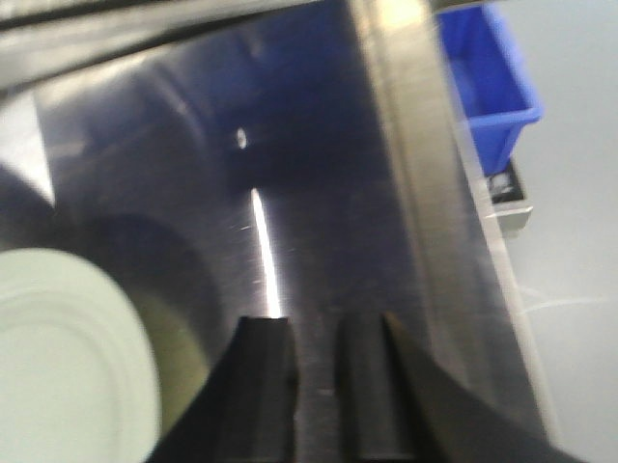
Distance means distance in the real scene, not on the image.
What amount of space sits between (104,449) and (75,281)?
0.287 feet

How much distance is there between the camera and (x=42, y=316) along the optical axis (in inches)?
10.76

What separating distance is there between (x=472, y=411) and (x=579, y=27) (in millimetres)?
1429

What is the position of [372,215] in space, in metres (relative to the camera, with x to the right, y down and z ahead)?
(0.034, 0.000, 0.263)

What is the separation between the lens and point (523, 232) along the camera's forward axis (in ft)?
3.284

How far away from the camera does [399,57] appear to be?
0.314m

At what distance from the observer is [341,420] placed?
0.088 meters

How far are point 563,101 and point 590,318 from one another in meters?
0.506

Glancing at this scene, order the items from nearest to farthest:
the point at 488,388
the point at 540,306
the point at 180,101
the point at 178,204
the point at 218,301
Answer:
the point at 488,388
the point at 218,301
the point at 178,204
the point at 180,101
the point at 540,306

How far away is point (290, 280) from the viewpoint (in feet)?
0.840

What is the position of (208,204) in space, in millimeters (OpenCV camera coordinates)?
(-63, -7, 295)

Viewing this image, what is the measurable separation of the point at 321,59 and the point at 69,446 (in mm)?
274

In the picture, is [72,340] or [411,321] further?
[72,340]

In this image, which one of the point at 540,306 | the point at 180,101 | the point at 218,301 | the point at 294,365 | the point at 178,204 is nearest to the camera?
the point at 294,365

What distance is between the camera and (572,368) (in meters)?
0.949

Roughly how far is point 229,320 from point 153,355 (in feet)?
0.142

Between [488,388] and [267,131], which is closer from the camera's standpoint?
[488,388]

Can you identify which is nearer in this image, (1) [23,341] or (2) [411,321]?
(2) [411,321]

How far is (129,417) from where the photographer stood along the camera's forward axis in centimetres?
23.2

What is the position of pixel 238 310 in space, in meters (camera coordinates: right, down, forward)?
(-0.038, 0.050, 0.256)

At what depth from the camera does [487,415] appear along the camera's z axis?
75mm

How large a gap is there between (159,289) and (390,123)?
167mm

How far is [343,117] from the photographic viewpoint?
0.302 metres
